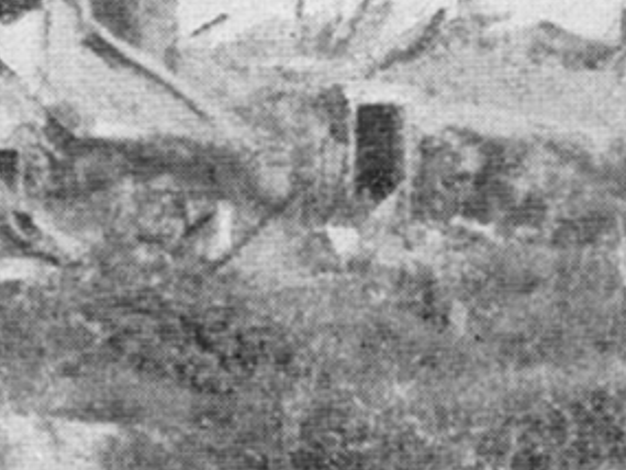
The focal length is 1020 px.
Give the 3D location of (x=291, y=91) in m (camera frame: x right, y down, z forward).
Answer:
(-0.33, -2.14, 14.94)

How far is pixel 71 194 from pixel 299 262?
2965mm

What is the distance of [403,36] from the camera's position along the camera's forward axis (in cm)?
1862

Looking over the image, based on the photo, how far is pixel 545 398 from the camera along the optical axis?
6.98 meters

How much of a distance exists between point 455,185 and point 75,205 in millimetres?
5251

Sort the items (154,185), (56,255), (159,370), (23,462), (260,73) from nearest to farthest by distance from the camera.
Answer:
(23,462) → (159,370) → (56,255) → (154,185) → (260,73)

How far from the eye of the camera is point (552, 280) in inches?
385

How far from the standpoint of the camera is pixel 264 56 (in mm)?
19569

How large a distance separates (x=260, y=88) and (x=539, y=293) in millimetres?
7226

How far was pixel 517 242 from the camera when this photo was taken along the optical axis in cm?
1151

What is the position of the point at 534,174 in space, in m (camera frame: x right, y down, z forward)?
(3.01, -0.84, 13.92)

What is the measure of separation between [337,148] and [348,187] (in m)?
0.61

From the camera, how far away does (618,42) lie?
69.7 ft

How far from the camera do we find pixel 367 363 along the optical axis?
7679mm

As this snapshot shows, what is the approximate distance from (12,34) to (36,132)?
1.33m

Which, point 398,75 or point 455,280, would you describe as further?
point 398,75

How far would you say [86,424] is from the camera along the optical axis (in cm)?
639

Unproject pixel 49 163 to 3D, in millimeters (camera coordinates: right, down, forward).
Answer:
(-2988, -817, 11452)

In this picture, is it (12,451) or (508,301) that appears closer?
(12,451)

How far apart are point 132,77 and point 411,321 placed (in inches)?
230

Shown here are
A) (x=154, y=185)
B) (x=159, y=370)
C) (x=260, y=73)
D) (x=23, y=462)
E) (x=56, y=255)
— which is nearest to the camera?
(x=23, y=462)

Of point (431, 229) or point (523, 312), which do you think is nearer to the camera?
point (523, 312)

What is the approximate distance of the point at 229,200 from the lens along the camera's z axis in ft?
39.5
